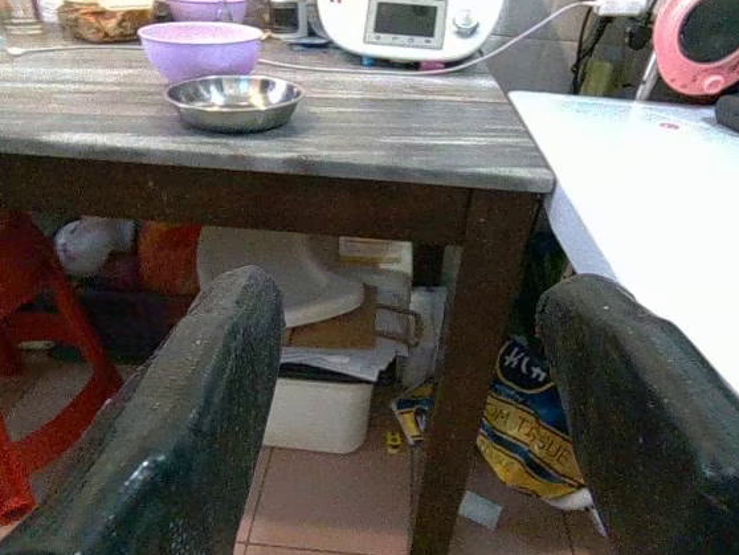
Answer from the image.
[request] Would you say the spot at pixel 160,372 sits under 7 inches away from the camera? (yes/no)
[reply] yes
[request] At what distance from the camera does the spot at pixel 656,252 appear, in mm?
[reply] 352 millimetres
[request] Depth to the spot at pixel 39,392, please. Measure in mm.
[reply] 1051 millimetres
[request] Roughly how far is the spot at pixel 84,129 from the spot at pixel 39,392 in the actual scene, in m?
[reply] 0.777 metres
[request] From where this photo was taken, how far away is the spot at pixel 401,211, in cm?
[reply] 48.9 centimetres
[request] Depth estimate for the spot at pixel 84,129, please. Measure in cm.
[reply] 48.2 centimetres
